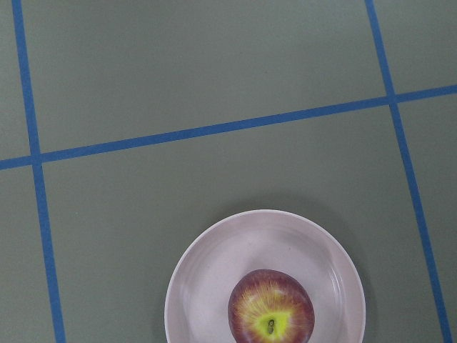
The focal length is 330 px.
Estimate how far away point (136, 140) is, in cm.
36.3
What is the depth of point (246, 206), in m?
0.363
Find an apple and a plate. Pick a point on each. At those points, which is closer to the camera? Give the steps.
Apple: pixel (272, 311), depth: about 28.2 cm
Plate: pixel (206, 285), depth: about 34.6 cm
Depths: 28.2 < 34.6
Answer: apple
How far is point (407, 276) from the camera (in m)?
0.365
